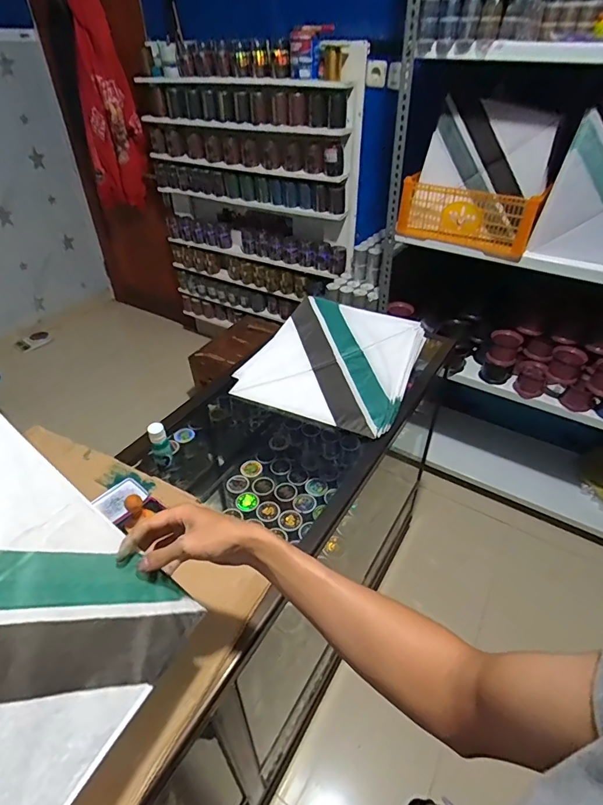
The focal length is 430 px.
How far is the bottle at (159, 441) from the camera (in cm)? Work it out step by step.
Edge pixels: (152, 422), (167, 466)
Physical size ≈ 8.6 cm
Size in pixels = √((167 - 152)² + (466 - 422)²) = 46 px
Distance = focal length × physical size / size in pixels = 430 × 8.6 / 46 = 80.4 cm
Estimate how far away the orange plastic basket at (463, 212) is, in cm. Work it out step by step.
Edge pixels: (399, 204), (534, 226)
Physical size ≈ 42.3 cm
Size in pixels = √((534 - 399)² + (226 - 204)²) = 137 px
Distance = focal length × physical size / size in pixels = 430 × 42.3 / 137 = 132.8 cm
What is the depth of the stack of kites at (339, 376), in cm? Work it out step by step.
Edge pixels: (235, 371), (395, 418)
Physical size ≈ 40.4 cm
Size in pixels = √((395 - 235)² + (418 - 371)²) = 167 px
Distance = focal length × physical size / size in pixels = 430 × 40.4 / 167 = 104.0 cm
